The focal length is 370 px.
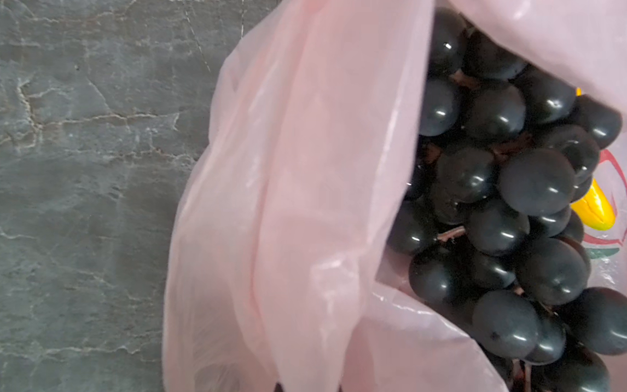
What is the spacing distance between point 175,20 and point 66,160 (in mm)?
60

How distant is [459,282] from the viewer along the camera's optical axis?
5.15 inches

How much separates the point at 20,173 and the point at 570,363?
189 millimetres

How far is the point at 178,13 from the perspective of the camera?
0.134 m

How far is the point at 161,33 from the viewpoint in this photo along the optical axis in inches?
5.19

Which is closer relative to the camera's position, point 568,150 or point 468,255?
point 568,150

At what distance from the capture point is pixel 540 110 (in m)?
0.111

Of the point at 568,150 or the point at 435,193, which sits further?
the point at 435,193

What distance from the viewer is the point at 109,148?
12.4 cm

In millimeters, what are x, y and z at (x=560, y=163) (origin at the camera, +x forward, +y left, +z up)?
(106, -70, 9)

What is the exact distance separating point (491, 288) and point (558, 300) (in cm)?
2.0

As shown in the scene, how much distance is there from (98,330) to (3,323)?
27 millimetres

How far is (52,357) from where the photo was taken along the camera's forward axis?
0.378ft

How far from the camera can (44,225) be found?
0.385 feet

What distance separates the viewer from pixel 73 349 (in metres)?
0.117

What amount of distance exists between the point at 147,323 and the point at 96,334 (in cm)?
1.5

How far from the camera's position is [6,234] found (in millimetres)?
114

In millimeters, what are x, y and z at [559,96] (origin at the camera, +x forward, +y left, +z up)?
(106, -71, 27)

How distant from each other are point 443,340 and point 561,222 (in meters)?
0.052

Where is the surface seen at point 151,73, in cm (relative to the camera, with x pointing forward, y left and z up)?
(13.0, 5.9, 4.2)
